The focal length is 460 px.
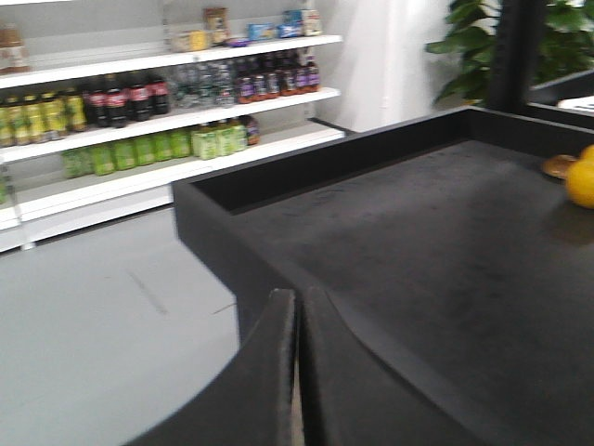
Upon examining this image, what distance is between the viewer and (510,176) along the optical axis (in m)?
0.868

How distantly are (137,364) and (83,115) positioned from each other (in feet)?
4.539

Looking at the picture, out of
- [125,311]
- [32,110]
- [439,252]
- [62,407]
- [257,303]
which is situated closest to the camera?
[257,303]

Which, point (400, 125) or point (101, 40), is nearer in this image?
point (400, 125)

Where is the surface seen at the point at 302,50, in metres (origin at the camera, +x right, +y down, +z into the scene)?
(0.054, -0.995, 2.904)

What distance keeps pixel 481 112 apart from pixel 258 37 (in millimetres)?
1966

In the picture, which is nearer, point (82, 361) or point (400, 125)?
point (400, 125)

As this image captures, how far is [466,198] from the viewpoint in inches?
31.04

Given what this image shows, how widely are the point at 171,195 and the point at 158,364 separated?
91.1 cm

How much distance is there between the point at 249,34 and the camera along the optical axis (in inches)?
106.31

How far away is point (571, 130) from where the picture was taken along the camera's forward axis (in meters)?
0.888

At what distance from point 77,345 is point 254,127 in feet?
5.247

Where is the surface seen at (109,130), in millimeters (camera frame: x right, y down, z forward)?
(-904, -383, 2275)

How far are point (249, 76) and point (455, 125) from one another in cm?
177.3

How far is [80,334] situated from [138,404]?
42.3 cm

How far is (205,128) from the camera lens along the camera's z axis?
8.421 ft

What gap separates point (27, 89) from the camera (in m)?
2.188

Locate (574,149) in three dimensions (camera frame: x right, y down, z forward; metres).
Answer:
(0.540, -0.115, 0.891)

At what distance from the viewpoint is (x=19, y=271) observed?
6.397 ft

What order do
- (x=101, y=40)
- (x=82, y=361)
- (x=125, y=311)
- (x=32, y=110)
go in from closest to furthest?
(x=82, y=361), (x=125, y=311), (x=32, y=110), (x=101, y=40)

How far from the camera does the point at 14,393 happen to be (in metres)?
1.353

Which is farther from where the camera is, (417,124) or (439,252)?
(417,124)

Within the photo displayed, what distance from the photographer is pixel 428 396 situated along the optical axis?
0.335 metres
